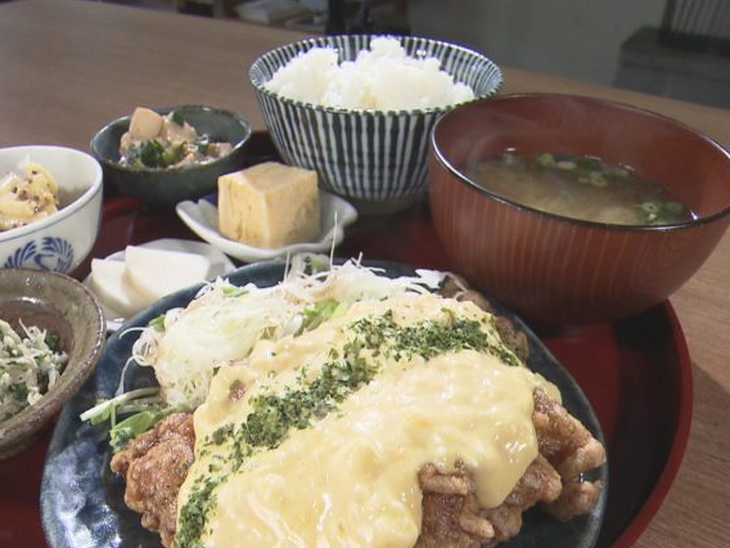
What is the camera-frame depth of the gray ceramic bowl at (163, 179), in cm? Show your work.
Edge pixels: (103, 169), (251, 133)
Real span across the view ≈ 7.8 cm
Span in pixels = √((251 - 103)² + (169 - 133)²) = 152 px
Focal length ≈ 700 px
Distance = focal length · real span / span in pixels = 700 · 7.8 / 152 = 35.9 cm
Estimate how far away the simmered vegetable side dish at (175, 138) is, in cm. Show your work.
Edge pixels: (120, 136), (231, 152)
Real span across the view ≈ 6.2 cm
Span in pixels = √((231 - 120)² + (152 - 136)²) = 112 px
Distance = focal length · real span / span in pixels = 700 · 6.2 / 112 = 38.8 cm
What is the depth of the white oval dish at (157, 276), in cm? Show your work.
Edge pixels: (107, 328), (234, 264)
Real span across the view ≈ 6.8 cm
Span in pixels = √((234 - 107)² + (328 - 264)²) = 142 px
Distance = focal length · real span / span in pixels = 700 · 6.8 / 142 = 33.5 cm
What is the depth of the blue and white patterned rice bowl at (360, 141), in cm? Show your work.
Edge pixels: (249, 79), (503, 79)
Real span across the view ≈ 12.5 cm
Span in pixels = 503 - 249 = 254 px
Distance = focal length · real span / span in pixels = 700 · 12.5 / 254 = 34.4 cm
